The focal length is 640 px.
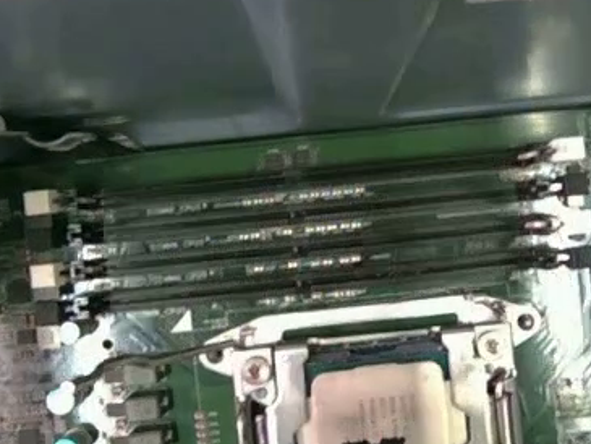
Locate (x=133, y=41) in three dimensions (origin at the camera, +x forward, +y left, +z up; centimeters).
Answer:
(10.9, 2.7, 3.0)

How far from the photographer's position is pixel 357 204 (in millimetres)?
195

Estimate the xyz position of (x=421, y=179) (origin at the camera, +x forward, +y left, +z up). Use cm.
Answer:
(19.4, -3.9, 1.3)

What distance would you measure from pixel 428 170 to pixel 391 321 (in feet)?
0.15

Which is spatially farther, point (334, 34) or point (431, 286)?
point (431, 286)

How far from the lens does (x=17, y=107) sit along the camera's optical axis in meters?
0.15

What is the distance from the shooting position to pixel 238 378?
0.635 feet

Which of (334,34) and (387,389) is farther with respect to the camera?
(387,389)

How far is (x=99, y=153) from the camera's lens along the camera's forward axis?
0.20 meters

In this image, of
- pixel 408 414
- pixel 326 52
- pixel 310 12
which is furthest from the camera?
pixel 408 414

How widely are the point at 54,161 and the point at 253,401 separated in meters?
0.10

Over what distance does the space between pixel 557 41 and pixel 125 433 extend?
0.16m

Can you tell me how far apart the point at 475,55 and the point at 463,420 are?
11.2 cm

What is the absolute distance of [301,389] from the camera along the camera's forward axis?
0.19 m

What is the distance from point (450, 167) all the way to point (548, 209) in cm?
3.2

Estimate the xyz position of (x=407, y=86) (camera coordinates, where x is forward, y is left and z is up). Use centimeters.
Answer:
(15.2, -2.7, 3.2)

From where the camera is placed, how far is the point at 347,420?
0.616 ft

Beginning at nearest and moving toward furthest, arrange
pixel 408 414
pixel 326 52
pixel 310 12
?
pixel 310 12 < pixel 326 52 < pixel 408 414

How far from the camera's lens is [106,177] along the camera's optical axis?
0.20 metres

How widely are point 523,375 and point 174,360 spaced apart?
0.11 meters

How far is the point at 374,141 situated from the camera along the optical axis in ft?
0.64

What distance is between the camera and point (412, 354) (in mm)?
189

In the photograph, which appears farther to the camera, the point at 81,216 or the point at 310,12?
the point at 81,216
